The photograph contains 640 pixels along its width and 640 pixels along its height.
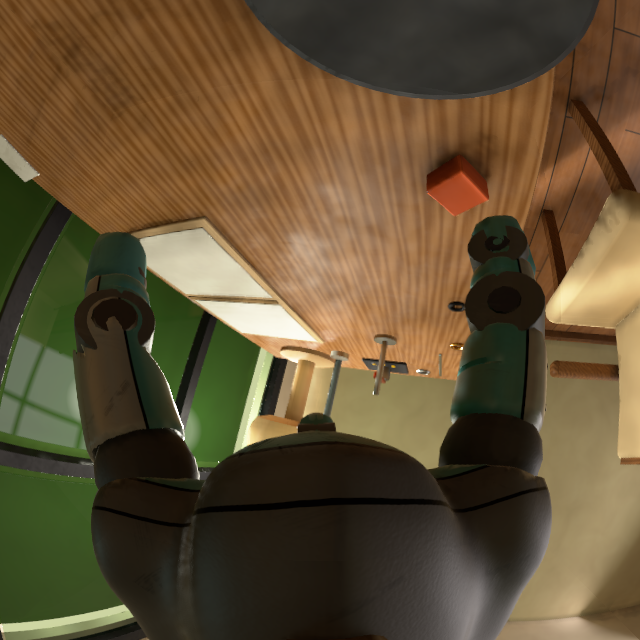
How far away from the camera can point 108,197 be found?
0.44 metres

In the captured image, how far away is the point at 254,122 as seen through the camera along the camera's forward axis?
0.907 feet

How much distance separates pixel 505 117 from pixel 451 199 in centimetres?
10.7

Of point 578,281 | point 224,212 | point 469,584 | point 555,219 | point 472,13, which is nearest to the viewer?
point 469,584

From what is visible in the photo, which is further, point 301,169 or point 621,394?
point 621,394

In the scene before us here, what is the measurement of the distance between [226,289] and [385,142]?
551 mm

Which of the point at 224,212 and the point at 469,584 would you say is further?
the point at 224,212

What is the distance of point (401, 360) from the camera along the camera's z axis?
1012 millimetres

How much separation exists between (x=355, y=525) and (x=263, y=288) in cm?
66.9

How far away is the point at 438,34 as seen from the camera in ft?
0.40

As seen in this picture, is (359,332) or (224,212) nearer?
(224,212)

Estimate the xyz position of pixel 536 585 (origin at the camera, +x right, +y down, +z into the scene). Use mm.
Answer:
(1782, 2185, 1378)

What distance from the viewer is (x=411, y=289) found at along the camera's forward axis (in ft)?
1.80

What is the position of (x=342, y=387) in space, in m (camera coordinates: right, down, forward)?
(0.202, 0.605, 2.703)

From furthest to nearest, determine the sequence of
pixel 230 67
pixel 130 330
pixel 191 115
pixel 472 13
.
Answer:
pixel 191 115 > pixel 230 67 > pixel 472 13 > pixel 130 330

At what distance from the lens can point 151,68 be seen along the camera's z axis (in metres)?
0.21

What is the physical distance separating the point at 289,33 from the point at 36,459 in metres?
1.11

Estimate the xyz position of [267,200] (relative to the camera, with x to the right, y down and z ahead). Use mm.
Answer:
(-73, -167, 402)

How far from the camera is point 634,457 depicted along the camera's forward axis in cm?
52.4

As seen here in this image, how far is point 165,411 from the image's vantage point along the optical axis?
0.06 m

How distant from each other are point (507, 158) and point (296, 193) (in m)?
0.26

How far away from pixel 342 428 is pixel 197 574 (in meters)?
2.70

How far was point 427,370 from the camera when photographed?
1053mm
